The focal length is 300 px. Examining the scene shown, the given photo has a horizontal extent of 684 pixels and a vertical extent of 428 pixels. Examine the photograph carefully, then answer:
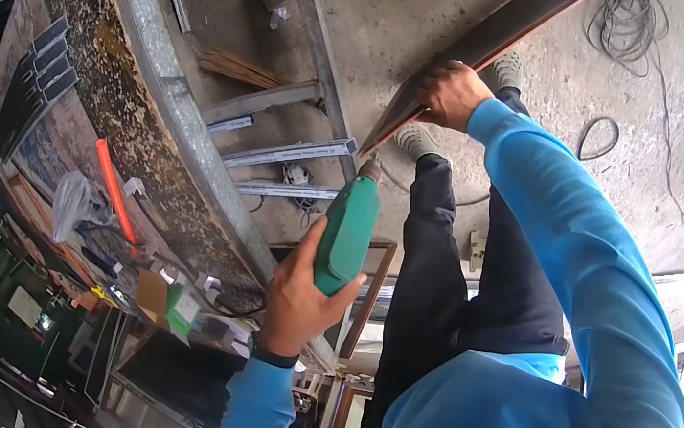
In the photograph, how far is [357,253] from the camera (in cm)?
36.0

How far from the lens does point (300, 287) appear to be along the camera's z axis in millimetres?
342

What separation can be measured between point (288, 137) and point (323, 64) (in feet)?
1.498

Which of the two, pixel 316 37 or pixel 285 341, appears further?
pixel 316 37

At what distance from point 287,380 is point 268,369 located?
0.126ft

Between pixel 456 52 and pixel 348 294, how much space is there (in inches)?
33.49

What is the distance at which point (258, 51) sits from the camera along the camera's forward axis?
982 millimetres

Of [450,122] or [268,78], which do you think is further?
[268,78]

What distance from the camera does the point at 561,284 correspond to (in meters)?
0.262

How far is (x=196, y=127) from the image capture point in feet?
1.176

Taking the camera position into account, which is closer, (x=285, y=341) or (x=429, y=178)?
(x=285, y=341)

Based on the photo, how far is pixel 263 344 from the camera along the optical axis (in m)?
0.338

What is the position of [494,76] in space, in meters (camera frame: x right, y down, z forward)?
(0.451, -0.418, 0.751)

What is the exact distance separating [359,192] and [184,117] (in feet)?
0.833

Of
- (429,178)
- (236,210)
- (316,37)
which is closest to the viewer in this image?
(236,210)

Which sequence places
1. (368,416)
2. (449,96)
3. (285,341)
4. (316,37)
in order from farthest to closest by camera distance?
(316,37) → (368,416) → (449,96) → (285,341)

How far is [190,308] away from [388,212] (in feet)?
3.113

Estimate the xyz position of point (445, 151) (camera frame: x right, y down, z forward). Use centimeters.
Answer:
(37.4, -22.9, 103.1)

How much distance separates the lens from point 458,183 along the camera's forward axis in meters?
1.132

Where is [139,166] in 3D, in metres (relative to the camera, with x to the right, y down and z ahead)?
(-0.308, -0.073, 0.377)

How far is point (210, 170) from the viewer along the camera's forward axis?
0.391 meters

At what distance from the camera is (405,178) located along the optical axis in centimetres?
120.4

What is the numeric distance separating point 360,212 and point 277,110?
90.2 centimetres
